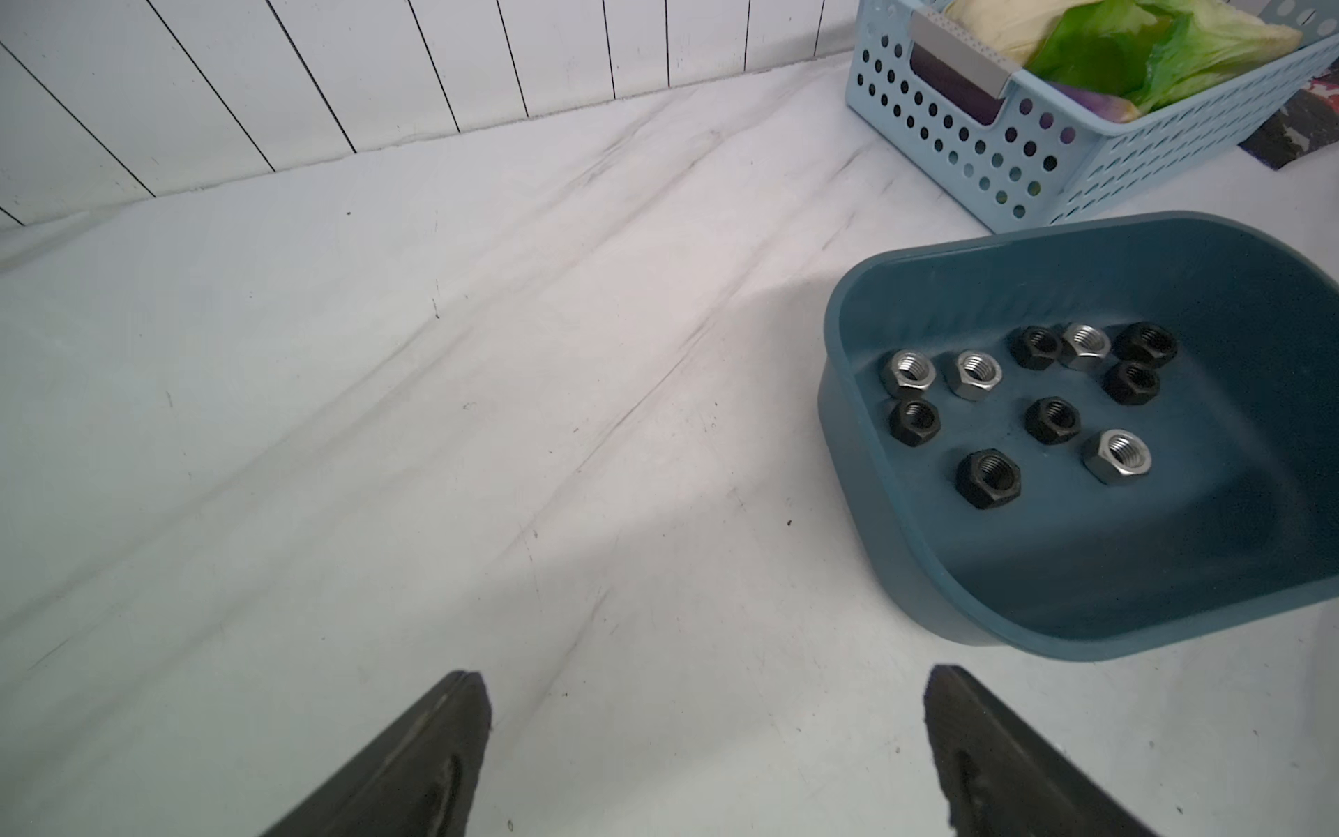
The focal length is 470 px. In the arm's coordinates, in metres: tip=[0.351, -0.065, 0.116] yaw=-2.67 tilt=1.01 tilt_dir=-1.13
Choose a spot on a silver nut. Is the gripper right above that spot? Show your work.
Silver nut: pixel (1118, 457)
Going straight down, the gripper lands at: (675, 701)
Offset right in the picture ≈ 0.219 m
Offset up in the picture ≈ 0.097 m
Picture right, in the arm's axes = (cos(yaw), sin(yaw)) = (cos(-2.67), sin(-2.67)) = (-0.891, -0.454)
Picture up, in the arm's axes = (-sin(yaw), cos(yaw)) = (0.454, -0.891)
Move = offset right × picture right + offset up × picture up = 0.219 × (-0.891, -0.454) + 0.097 × (0.454, -0.891) = (-0.151, -0.186) m
Goal = tip + move = (0.351, -0.065) + (-0.151, -0.186) = (0.200, -0.251) m
Distance to move = √((-0.151)² + (-0.186)²) = 0.240 m
Lined up (within 0.02 m)? 0.240 ≥ 0.02, so no
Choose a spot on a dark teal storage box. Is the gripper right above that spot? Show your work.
Dark teal storage box: pixel (1095, 570)
Going straight down, the gripper lands at: (675, 701)
Offset right in the picture ≈ 0.187 m
Offset up in the picture ≈ 0.046 m
Picture right, in the arm's axes = (cos(yaw), sin(yaw)) = (cos(-2.67), sin(-2.67)) = (-0.891, -0.454)
Picture up, in the arm's axes = (-sin(yaw), cos(yaw)) = (0.454, -0.891)
Move = offset right × picture right + offset up × picture up = 0.187 × (-0.891, -0.454) + 0.046 × (0.454, -0.891) = (-0.146, -0.126) m
Goal = tip + move = (0.351, -0.065) + (-0.146, -0.126) = (0.205, -0.191) m
Distance to move = √((-0.146)² + (-0.126)²) = 0.193 m
Lined up (within 0.02 m)? 0.193 ≥ 0.02, so no
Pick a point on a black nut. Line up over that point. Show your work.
Black nut: pixel (987, 472)
Going straight down, the gripper lands at: (675, 701)
Offset right in the picture ≈ 0.148 m
Offset up in the picture ≈ 0.088 m
Picture right, in the arm's axes = (cos(yaw), sin(yaw)) = (cos(-2.67), sin(-2.67)) = (-0.891, -0.454)
Picture up, in the arm's axes = (-sin(yaw), cos(yaw)) = (0.454, -0.891)
Move = offset right × picture right + offset up × picture up = 0.148 × (-0.891, -0.454) + 0.088 × (0.454, -0.891) = (-0.092, -0.146) m
Goal = tip + move = (0.351, -0.065) + (-0.092, -0.146) = (0.259, -0.211) m
Distance to move = √((-0.092)² + (-0.146)²) = 0.173 m
Lined up before moving (within 0.02 m)? 0.173 ≥ 0.02, so no
